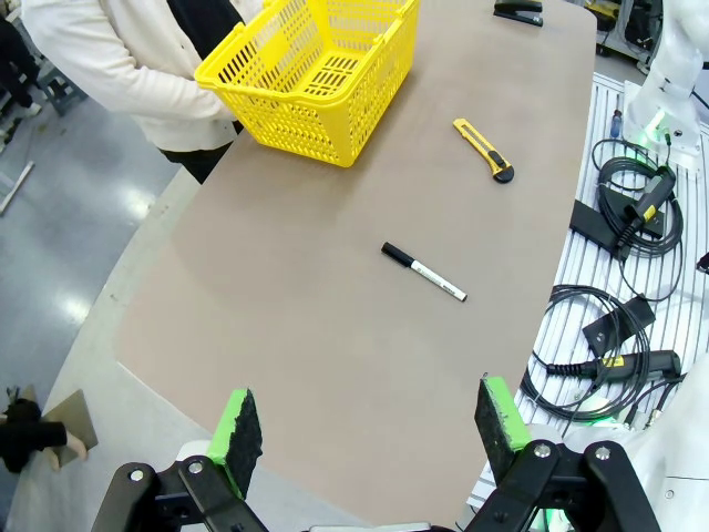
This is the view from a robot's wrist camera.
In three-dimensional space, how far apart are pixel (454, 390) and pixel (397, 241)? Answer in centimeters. 22.4 cm.
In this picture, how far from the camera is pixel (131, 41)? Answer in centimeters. 52.7 cm.
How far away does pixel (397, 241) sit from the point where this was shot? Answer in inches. 22.5 in.
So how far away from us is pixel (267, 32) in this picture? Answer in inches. 23.7 in.
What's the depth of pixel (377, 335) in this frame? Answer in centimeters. 52.4 cm.
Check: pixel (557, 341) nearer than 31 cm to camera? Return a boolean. False
